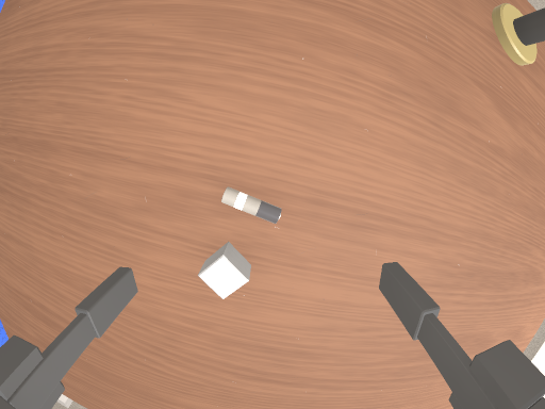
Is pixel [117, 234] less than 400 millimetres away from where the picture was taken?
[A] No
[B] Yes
[B] Yes
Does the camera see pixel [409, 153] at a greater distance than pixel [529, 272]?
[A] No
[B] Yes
[A] No
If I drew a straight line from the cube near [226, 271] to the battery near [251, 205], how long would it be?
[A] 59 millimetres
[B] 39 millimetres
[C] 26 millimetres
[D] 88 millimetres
[A] 59 millimetres
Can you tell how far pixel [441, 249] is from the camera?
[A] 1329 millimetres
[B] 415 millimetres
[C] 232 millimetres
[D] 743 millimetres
[C] 232 millimetres
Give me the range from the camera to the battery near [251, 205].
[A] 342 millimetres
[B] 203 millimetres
[B] 203 millimetres
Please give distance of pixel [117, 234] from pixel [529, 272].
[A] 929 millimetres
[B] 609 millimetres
[B] 609 millimetres
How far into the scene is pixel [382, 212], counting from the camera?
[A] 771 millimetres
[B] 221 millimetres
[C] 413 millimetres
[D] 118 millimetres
[B] 221 millimetres
